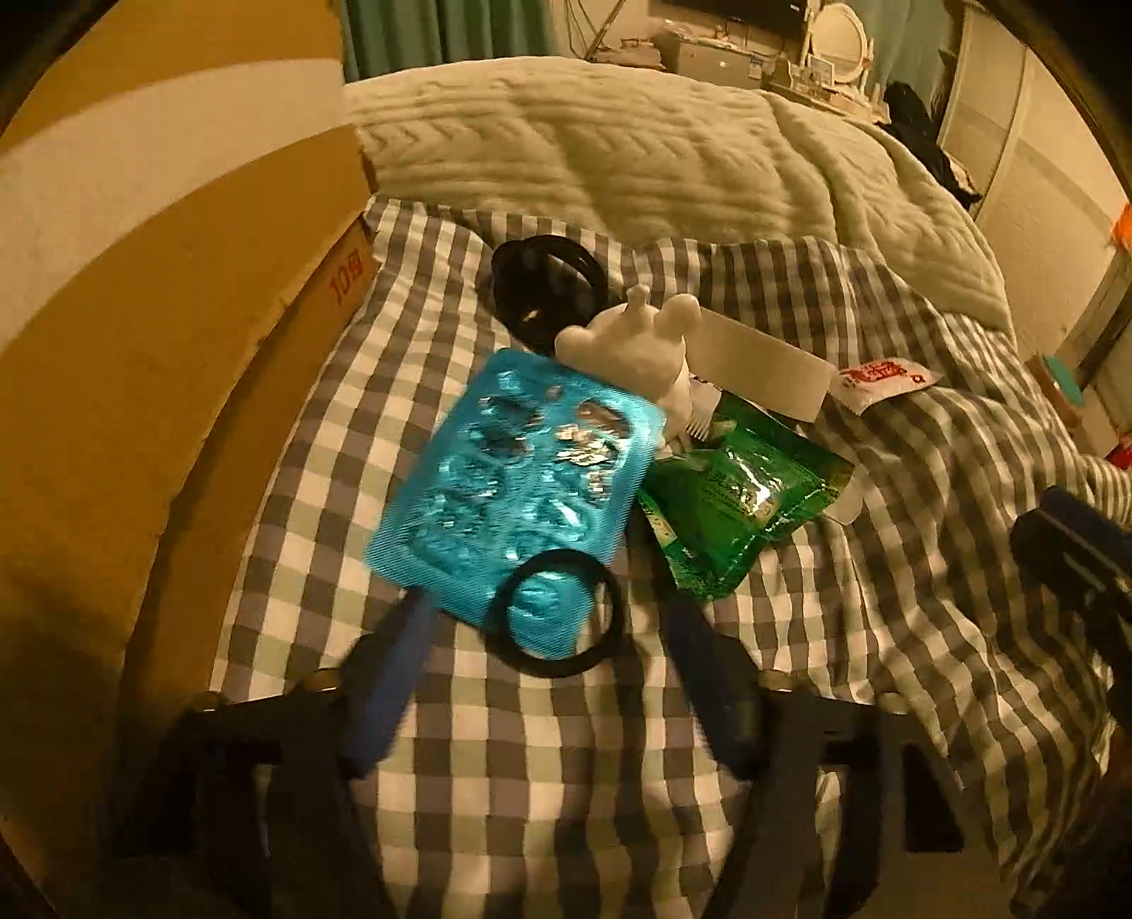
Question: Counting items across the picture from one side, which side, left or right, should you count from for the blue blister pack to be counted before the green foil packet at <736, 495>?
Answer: Left.

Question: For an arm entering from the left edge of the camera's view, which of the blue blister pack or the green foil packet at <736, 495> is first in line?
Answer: The blue blister pack.

